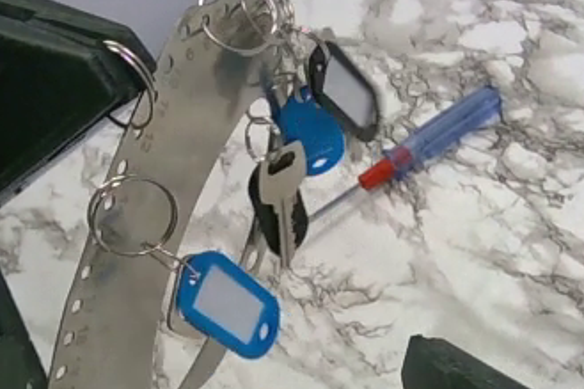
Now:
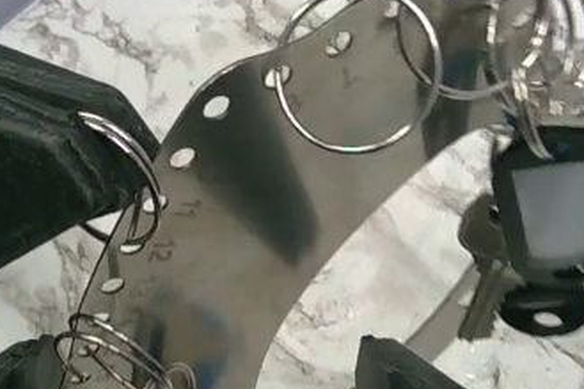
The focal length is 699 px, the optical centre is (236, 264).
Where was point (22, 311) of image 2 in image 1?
hidden
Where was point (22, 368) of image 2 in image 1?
on the gripper
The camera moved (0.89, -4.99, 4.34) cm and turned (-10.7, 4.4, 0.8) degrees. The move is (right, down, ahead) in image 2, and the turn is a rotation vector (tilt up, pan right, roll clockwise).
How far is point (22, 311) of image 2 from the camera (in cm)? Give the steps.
Same point in image 1: hidden, so can't triangulate
Depth by eye ≈ 48.0 cm
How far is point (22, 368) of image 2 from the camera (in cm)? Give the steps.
Same point in image 1: it moves with the camera, so can't triangulate
Depth by eye ≈ 12.3 cm
